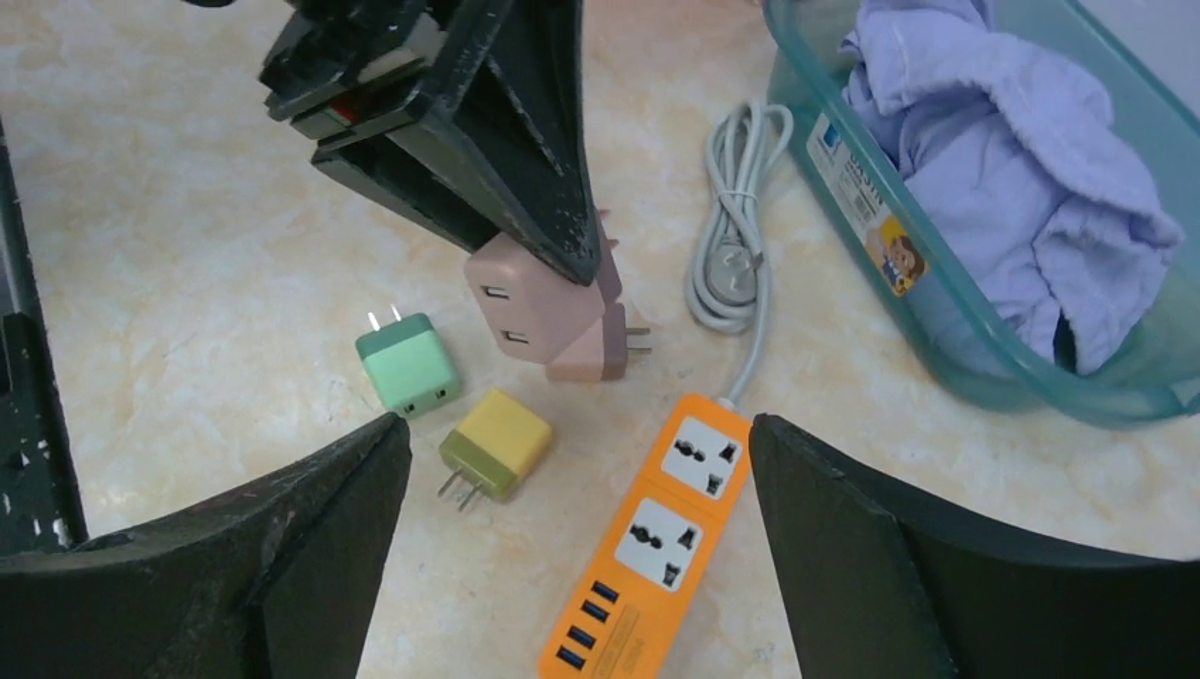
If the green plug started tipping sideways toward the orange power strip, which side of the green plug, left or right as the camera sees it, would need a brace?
right
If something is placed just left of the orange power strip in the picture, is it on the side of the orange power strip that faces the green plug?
yes
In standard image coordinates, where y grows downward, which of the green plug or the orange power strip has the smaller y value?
the green plug
